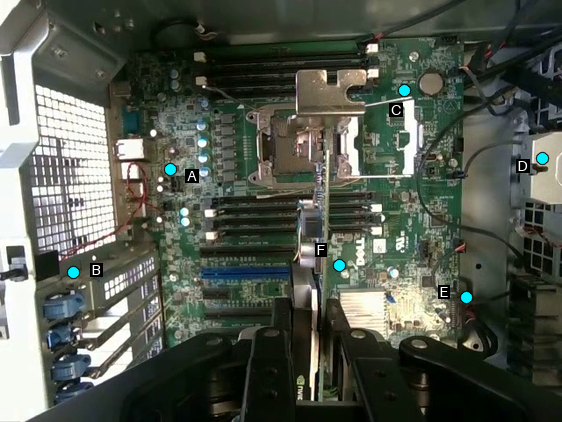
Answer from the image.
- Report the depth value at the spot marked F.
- 12.8 inches
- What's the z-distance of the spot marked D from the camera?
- 8.8 inches
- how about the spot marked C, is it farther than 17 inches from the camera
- no
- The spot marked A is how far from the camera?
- 12.7 inches
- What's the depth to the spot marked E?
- 13.1 inches
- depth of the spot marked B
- 9.2 inches
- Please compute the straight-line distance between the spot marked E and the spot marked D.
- 6.3 inches
